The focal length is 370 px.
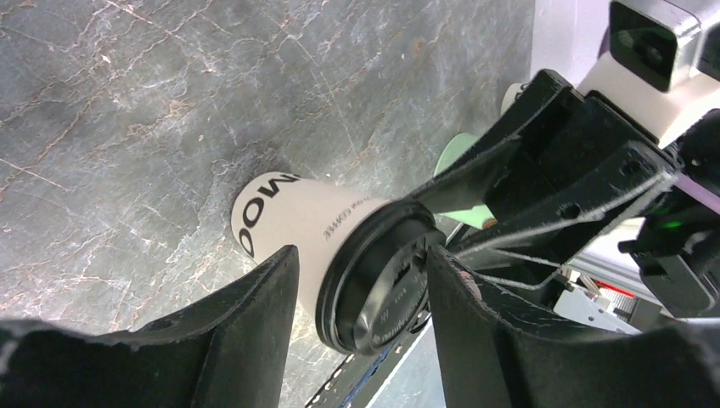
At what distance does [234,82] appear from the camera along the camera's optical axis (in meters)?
0.21

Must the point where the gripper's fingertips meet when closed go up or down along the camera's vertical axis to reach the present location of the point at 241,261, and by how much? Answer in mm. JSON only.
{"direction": "down", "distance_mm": 21}

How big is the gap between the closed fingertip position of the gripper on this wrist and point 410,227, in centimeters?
3.4

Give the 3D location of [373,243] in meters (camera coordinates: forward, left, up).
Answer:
(0.165, -0.003, -0.017)

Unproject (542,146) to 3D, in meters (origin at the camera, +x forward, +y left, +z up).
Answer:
(0.223, -0.108, 0.036)

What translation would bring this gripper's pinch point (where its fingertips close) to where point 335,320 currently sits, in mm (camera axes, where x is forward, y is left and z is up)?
(14, 11, -33)

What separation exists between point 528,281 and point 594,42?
0.45 m

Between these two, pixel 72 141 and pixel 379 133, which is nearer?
pixel 72 141

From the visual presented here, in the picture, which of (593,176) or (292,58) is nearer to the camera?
(593,176)

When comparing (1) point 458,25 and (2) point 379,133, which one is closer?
(2) point 379,133

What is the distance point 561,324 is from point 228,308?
70mm

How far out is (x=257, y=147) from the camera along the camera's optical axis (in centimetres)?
24.0

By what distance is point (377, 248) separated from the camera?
6.46 inches

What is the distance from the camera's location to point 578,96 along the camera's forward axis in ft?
0.68

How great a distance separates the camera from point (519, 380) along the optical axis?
0.197 feet

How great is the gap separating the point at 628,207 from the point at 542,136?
0.07 meters

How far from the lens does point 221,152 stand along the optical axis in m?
0.22

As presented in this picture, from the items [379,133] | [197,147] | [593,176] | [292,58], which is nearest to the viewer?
[593,176]

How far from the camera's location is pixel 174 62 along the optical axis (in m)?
0.19

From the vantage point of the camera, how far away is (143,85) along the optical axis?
18.1 centimetres

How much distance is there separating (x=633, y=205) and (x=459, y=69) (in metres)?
0.26

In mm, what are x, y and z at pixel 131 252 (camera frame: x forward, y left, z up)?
(202, 130, -26)

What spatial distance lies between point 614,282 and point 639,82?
66.6 cm

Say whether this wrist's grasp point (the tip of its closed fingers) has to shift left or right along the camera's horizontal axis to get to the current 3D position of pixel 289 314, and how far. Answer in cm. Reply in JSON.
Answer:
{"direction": "left", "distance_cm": 2.5}

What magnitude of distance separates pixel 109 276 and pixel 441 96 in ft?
1.06

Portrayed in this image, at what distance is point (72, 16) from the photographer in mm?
153

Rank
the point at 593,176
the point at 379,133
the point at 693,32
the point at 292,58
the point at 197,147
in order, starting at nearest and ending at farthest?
the point at 693,32 → the point at 593,176 → the point at 197,147 → the point at 292,58 → the point at 379,133
